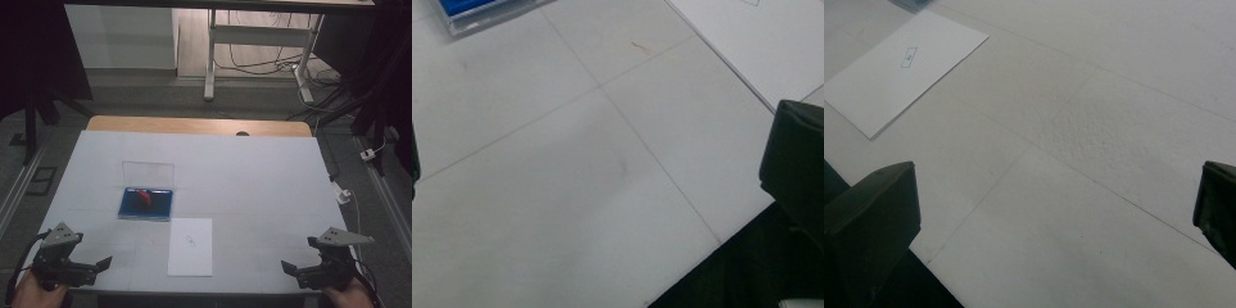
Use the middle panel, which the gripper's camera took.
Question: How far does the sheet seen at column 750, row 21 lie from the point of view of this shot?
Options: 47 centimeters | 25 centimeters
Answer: 25 centimeters

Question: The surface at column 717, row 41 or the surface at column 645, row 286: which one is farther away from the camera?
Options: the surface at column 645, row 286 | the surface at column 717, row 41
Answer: the surface at column 717, row 41

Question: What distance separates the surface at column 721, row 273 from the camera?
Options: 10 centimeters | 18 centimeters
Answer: 18 centimeters

